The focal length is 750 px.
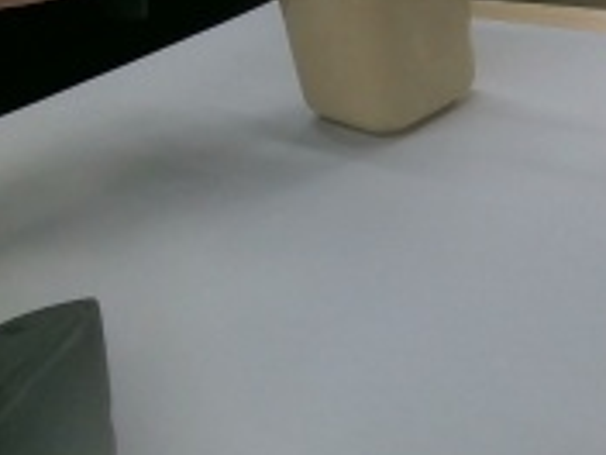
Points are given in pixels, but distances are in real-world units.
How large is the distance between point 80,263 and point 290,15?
0.562ft

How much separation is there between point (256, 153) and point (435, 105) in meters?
0.104

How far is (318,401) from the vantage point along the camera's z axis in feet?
0.813

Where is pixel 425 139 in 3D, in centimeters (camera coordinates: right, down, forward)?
(6.6, -4.7, 39.9)

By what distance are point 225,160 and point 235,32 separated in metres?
0.260

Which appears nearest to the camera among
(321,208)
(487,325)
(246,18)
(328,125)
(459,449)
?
(459,449)

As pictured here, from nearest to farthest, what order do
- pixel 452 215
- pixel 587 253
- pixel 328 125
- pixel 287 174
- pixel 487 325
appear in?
pixel 487 325 < pixel 587 253 < pixel 452 215 < pixel 287 174 < pixel 328 125

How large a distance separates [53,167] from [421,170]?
0.240 metres

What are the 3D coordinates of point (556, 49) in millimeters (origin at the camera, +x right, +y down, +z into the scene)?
(160, -112, 465)

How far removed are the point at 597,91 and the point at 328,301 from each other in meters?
0.215

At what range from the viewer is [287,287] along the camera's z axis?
0.310m

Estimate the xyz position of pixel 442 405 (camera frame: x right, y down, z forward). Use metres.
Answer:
(0.045, 0.057, 0.233)

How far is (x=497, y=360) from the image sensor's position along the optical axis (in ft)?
0.799

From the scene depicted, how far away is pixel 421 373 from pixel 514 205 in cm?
11.0

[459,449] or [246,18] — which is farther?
[246,18]

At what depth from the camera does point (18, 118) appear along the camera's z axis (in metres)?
0.581

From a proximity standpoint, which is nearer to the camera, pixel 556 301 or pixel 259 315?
pixel 556 301

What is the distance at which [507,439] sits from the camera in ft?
0.702

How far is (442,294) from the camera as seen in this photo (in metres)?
0.281

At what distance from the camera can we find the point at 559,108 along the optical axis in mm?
395

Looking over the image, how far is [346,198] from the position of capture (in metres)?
0.364

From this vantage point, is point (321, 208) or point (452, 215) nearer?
point (452, 215)

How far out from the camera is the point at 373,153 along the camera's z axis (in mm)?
400
